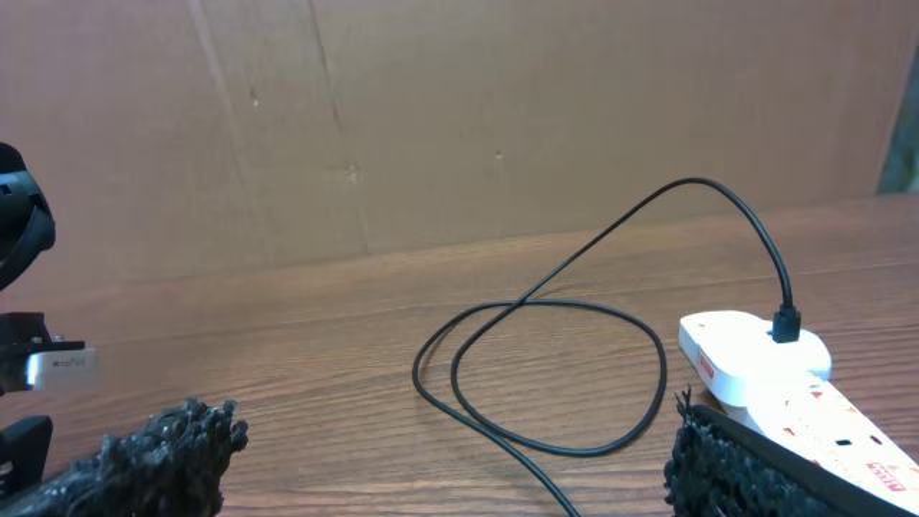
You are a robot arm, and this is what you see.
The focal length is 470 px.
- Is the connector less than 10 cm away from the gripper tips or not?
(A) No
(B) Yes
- (A)
